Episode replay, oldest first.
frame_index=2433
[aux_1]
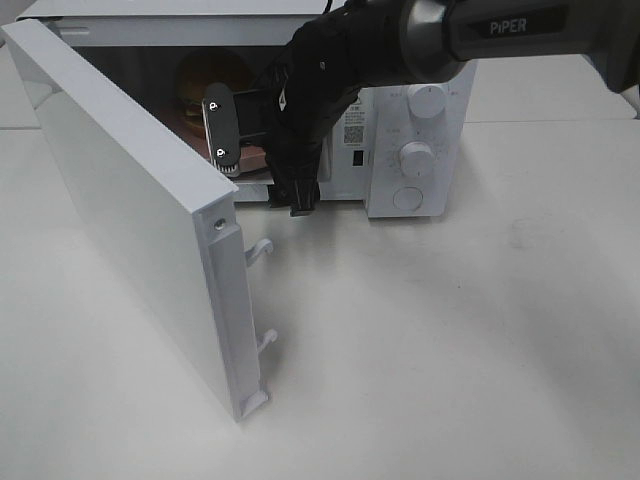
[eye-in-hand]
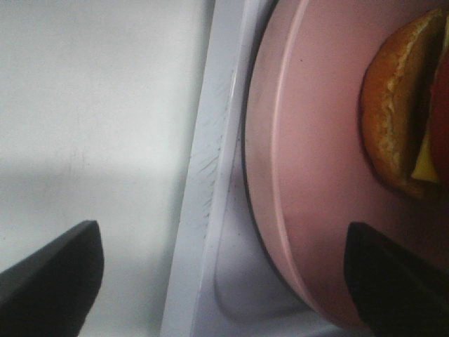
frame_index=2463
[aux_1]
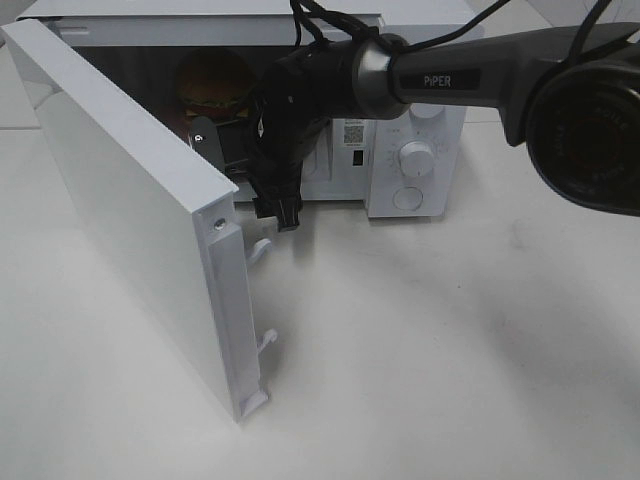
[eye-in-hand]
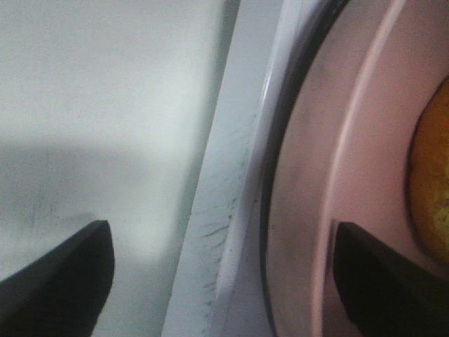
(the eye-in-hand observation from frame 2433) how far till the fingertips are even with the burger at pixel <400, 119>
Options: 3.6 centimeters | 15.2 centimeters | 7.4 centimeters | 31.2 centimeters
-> 7.4 centimeters
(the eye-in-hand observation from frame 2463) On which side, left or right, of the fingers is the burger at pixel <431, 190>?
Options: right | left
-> right
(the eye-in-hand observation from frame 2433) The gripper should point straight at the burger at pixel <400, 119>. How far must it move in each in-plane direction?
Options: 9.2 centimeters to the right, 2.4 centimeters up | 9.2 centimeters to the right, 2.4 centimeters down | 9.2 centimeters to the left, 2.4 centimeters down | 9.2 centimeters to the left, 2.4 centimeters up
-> 9.2 centimeters to the right, 2.4 centimeters up
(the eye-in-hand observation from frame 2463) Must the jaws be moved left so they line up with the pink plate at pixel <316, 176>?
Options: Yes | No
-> No
